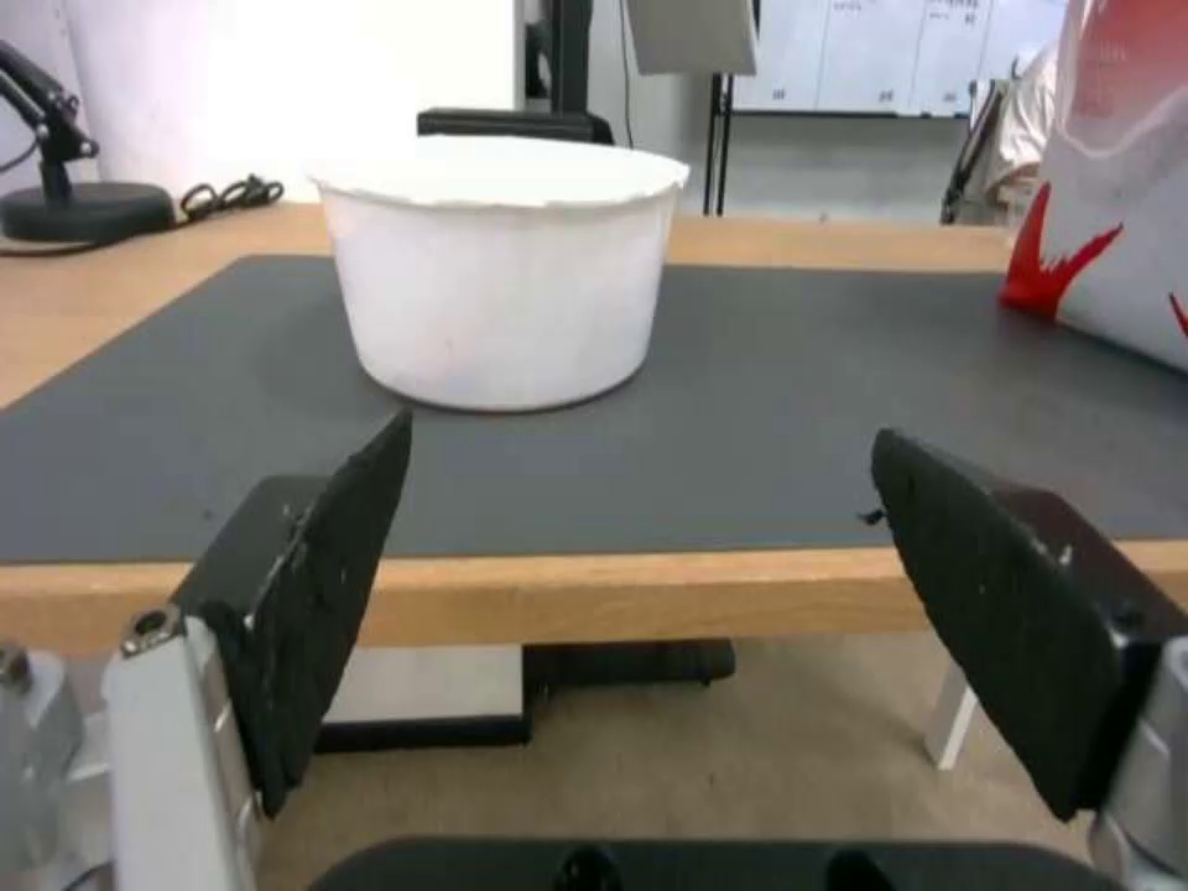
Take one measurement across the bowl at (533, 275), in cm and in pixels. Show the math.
Real size ≈ 18.7 cm
Edges: (335, 269), (659, 279)
Size in pixels = √((659 − 335)² + (279 − 269)²) = 324 px
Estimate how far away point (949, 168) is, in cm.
303.6
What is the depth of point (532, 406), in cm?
34.3
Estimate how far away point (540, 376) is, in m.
0.334
